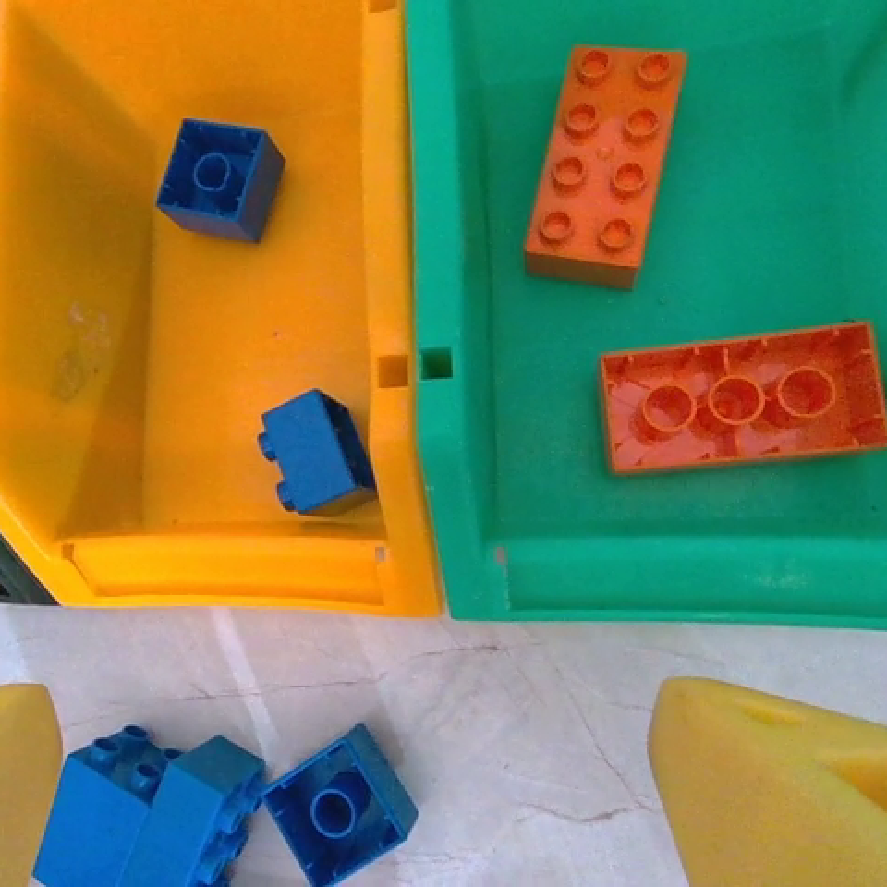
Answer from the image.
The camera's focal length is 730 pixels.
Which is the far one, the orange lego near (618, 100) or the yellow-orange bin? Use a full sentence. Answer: Between the orange lego near (618, 100) and the yellow-orange bin, the one lying at greater depth is the yellow-orange bin.
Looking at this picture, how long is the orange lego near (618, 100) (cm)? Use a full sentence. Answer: At full length, the orange lego near (618, 100) measures close to 6.6 cm.
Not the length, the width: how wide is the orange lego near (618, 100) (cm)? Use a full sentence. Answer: For the orange lego near (618, 100), the width is 3.1 cm.
